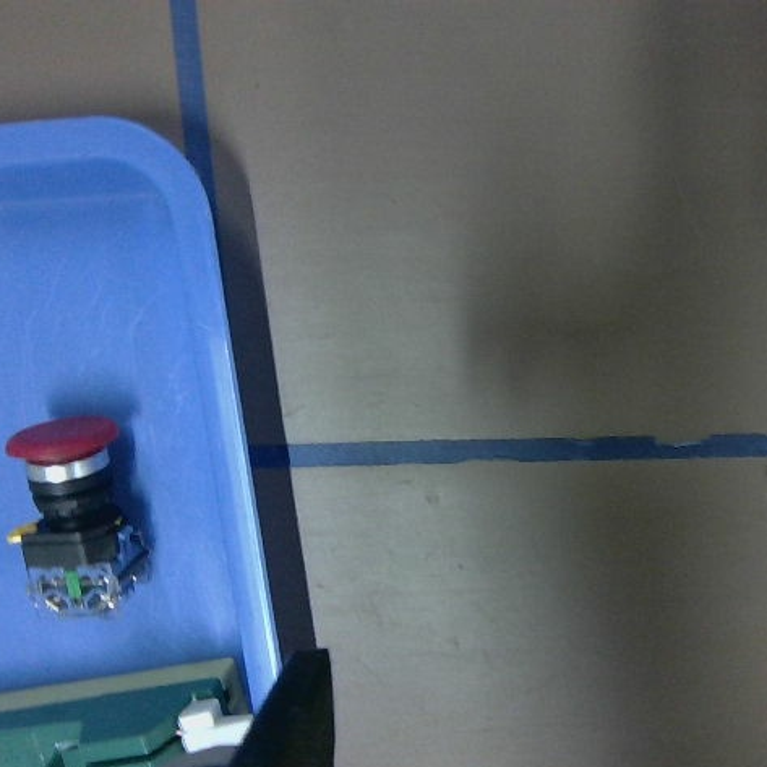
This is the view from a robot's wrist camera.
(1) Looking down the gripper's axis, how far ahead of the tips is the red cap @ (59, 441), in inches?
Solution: Around 4.8 in to go.
